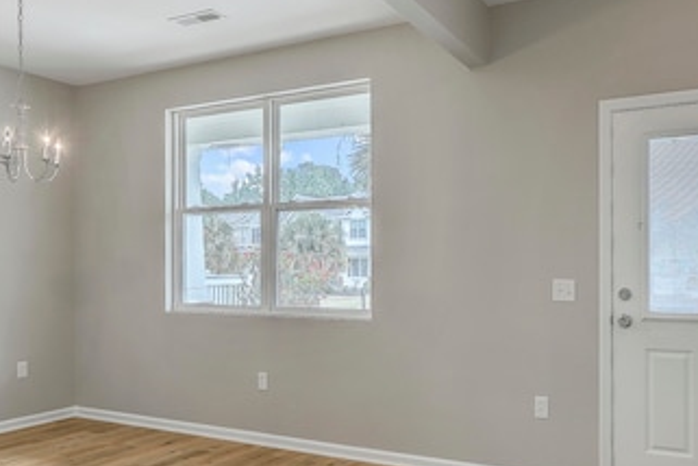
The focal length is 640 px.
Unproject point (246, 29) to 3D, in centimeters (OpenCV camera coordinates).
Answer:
(-65, -131, 425)

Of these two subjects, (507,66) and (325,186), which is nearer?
(507,66)

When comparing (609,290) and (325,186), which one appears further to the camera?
(325,186)

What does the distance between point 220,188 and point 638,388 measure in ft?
10.6

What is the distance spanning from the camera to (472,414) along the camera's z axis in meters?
3.72

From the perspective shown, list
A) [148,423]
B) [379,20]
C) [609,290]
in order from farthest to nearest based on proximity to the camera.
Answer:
[148,423] → [379,20] → [609,290]

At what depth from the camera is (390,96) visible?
4.10 metres

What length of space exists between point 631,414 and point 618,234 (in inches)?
37.7

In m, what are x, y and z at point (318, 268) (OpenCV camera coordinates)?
(-0.20, 0.25, 4.43)

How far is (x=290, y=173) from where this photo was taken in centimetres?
461

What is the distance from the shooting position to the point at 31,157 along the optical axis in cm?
525

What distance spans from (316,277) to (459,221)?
115cm

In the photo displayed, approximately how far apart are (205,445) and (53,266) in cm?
208

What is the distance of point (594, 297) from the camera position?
3381mm

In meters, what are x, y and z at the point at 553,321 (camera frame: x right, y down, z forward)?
(1.15, 0.49, 3.50)

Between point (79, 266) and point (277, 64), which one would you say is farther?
point (79, 266)

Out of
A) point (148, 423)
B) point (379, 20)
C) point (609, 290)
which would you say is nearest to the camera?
point (609, 290)

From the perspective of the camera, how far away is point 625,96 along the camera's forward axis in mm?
3342

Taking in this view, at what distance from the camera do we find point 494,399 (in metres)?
3.65

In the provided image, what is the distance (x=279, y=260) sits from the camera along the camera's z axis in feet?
15.2

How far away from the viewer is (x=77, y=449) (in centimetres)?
448

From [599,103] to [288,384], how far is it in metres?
2.68

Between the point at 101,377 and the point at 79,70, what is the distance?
2.47 meters
